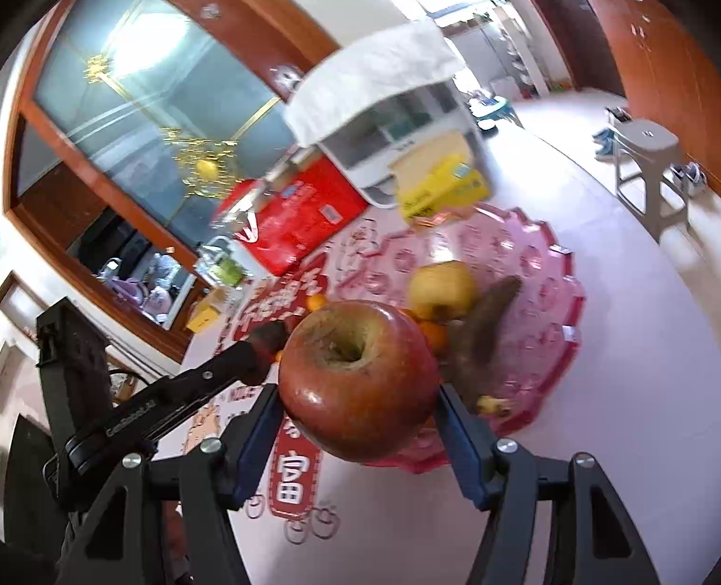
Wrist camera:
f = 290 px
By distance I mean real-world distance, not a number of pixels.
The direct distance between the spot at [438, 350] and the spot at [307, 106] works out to four hundred sixteen millimetres.
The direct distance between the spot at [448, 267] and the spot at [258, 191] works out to four hundred seventy-five millimetres.
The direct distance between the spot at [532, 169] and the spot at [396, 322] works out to four hundred twenty millimetres.
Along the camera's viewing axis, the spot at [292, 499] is two hundred seventy-two millimetres out.
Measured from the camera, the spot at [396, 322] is one hundred five millimetres away.
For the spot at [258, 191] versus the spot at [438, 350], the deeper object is the spot at [258, 191].
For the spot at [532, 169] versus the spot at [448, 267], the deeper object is the spot at [532, 169].
